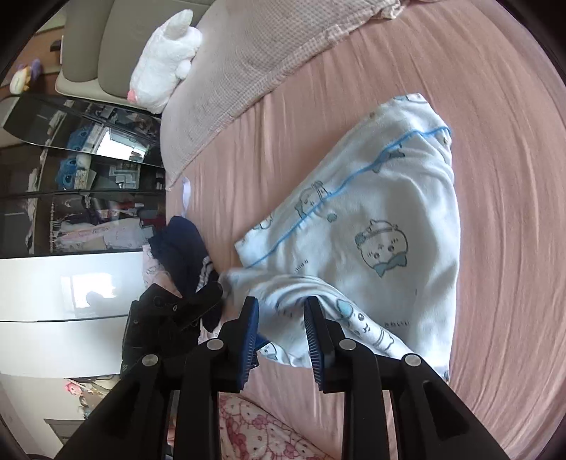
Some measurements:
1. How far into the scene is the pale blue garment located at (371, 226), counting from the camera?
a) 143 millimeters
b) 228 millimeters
a) 143 millimeters
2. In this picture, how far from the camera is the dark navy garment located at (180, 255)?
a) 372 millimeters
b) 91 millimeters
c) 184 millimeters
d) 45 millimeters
a) 372 millimeters
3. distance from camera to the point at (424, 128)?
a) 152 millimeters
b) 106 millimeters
b) 106 millimeters
